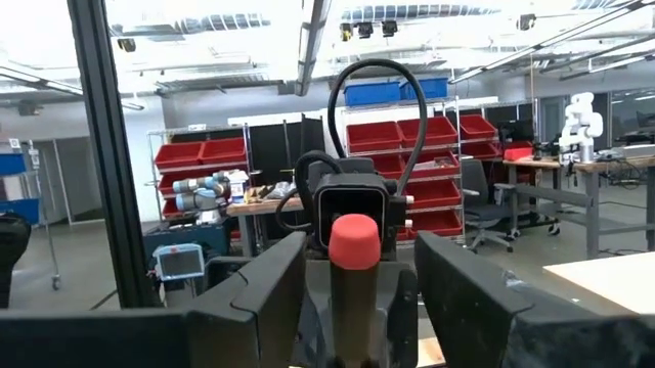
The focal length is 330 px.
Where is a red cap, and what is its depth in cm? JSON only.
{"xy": [353, 249], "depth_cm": 10.0}
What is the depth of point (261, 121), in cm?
456.5
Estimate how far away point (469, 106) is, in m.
4.347
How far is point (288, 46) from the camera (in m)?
4.695
